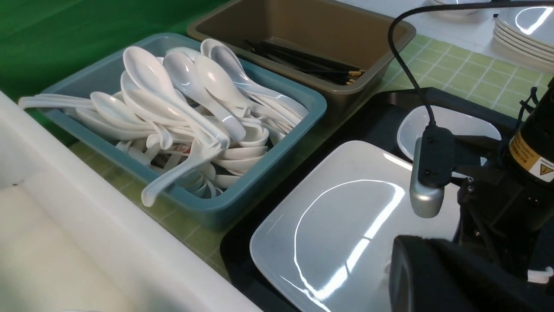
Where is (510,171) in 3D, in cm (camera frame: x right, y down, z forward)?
(18.6, 0.8, 31.4)

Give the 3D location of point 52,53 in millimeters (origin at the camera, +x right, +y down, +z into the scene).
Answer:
(-289, -137, 500)

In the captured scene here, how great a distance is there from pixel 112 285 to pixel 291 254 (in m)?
0.19

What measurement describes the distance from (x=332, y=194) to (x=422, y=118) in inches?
7.60

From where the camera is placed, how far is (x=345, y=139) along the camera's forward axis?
553mm

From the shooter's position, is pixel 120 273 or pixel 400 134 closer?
pixel 120 273

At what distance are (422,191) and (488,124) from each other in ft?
0.99

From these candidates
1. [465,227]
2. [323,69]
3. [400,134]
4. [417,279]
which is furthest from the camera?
[323,69]

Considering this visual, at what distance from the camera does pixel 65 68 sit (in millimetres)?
523

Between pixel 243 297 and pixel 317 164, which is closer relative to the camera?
pixel 243 297

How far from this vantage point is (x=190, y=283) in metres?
0.26

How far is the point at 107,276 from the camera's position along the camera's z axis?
41.0 cm

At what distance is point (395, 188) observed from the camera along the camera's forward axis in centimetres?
48.9

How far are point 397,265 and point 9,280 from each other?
441mm

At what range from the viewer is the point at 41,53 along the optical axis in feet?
1.61

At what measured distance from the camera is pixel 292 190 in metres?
0.47

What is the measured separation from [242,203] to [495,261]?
249mm

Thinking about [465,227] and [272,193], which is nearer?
[465,227]

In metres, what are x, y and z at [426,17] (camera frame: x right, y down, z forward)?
(0.314, -0.305, 0.835)

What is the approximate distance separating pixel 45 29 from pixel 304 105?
0.33 metres

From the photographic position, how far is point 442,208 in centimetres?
47.0

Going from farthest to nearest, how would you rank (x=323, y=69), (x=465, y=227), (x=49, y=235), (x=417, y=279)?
1. (x=323, y=69)
2. (x=49, y=235)
3. (x=465, y=227)
4. (x=417, y=279)

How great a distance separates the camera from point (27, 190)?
473mm
